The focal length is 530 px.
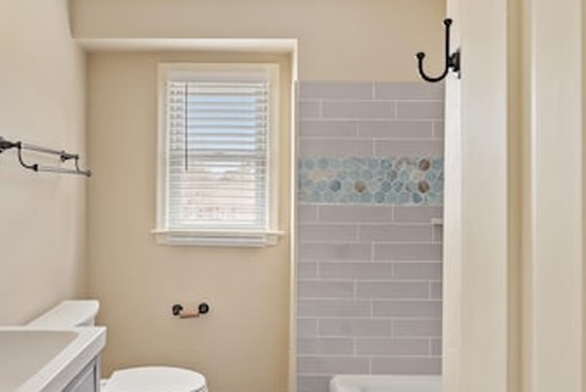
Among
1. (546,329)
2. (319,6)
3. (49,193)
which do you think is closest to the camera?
(546,329)

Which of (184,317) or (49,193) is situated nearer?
(49,193)

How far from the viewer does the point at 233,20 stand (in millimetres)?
2843

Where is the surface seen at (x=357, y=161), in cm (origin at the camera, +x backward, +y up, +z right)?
(-292, 19, 34)

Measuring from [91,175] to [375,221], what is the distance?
5.51ft

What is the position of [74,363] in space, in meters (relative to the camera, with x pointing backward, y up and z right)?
(-1.38, -0.45, -0.60)

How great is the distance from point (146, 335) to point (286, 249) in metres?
0.99

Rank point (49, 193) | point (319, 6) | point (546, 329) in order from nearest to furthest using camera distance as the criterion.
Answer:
point (546, 329)
point (49, 193)
point (319, 6)

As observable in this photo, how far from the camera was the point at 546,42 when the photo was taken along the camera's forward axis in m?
0.63

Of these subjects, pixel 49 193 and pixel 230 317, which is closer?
pixel 49 193

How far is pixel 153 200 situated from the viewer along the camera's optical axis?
10.2 ft

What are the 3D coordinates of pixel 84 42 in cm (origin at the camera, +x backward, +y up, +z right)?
(-282, 86, -117)

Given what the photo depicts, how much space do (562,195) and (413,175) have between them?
7.81 feet

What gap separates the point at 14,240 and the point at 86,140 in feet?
3.77

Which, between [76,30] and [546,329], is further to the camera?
[76,30]

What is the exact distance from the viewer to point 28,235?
2.16m

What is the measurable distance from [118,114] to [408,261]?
1.88 m

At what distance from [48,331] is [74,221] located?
1.31m

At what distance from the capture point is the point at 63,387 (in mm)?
1321

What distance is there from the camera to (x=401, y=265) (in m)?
2.95

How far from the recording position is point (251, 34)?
286 cm

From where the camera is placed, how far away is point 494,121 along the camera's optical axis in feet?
2.42

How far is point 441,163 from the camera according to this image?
2.97 meters
